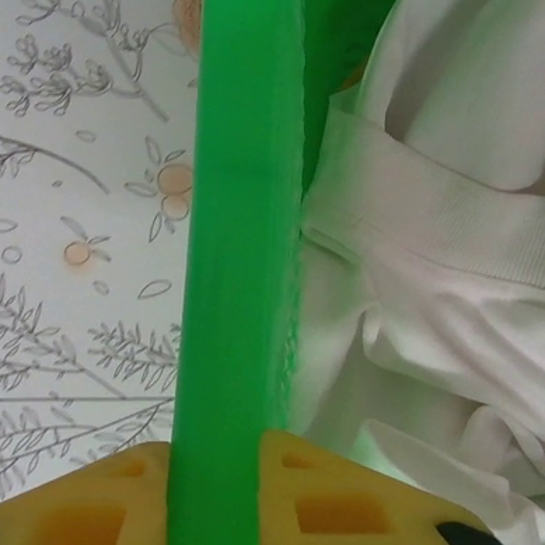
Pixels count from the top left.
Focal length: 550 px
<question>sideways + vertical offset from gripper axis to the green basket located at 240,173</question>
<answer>right: 0.6 cm, up: 4.5 cm</answer>
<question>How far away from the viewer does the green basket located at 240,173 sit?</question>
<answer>9.5 cm</answer>
